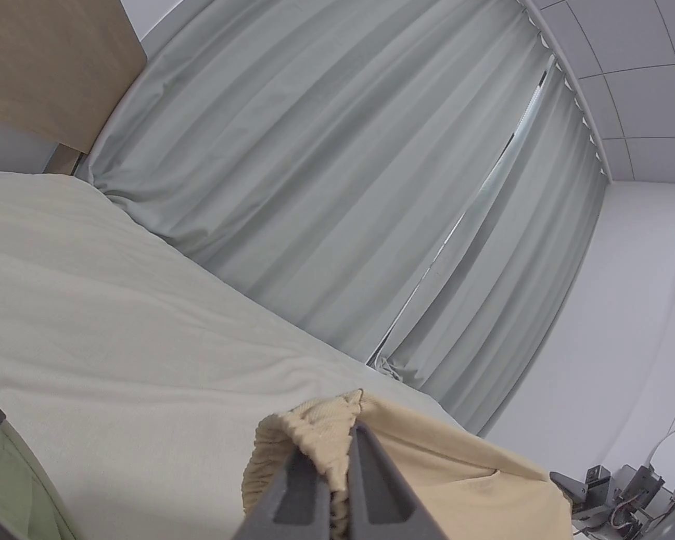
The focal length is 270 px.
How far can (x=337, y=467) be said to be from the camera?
0.061 metres

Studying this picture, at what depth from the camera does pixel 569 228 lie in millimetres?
1642

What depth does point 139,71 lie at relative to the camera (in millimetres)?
652

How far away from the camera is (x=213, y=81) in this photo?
0.783 meters

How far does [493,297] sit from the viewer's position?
58.36 inches

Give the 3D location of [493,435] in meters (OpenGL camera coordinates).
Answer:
(1.171, -1.222, -1.641)

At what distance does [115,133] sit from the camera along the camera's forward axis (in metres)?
0.687

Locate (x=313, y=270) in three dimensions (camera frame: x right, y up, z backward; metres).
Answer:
(-0.095, -0.003, -1.073)

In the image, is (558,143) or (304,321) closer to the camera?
(304,321)

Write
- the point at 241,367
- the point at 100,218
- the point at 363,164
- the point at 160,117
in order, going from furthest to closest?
the point at 363,164, the point at 160,117, the point at 100,218, the point at 241,367

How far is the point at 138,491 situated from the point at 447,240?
54.51 inches

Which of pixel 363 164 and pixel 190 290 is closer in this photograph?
pixel 190 290

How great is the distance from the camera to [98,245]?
0.430 meters

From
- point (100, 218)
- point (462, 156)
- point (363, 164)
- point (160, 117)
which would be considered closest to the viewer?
point (100, 218)

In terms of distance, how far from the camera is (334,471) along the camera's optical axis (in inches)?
2.32

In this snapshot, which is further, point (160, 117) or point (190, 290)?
point (160, 117)

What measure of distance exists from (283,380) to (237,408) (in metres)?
0.187

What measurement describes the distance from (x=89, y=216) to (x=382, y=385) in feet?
3.668

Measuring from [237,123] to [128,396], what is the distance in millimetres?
919

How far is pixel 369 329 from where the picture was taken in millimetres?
1223

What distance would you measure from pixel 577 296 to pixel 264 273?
2.295 m

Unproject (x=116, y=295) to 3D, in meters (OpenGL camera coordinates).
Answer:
(-0.347, -0.037, -0.348)

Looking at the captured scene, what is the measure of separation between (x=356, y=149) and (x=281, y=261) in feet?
1.744
